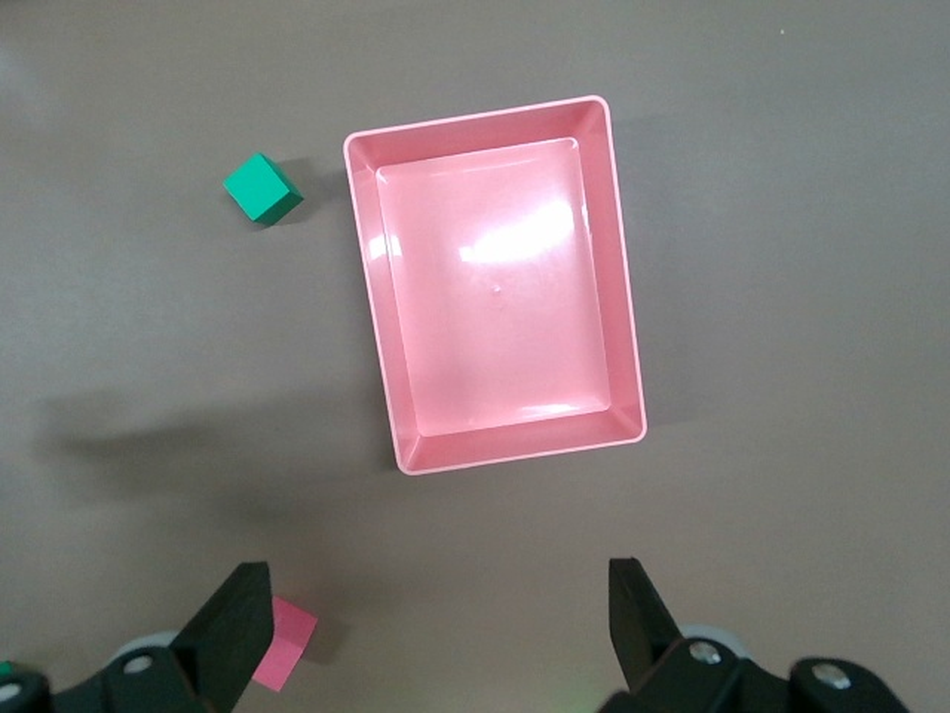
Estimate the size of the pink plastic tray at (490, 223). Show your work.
Physical span ≈ 32.3 cm
Edges: (473, 115), (524, 456)
Span in the image = √((524 - 473)² + (456 - 115)²) = 345 px
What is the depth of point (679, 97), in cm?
59.8
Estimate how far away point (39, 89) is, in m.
0.60
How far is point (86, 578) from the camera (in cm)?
66.9
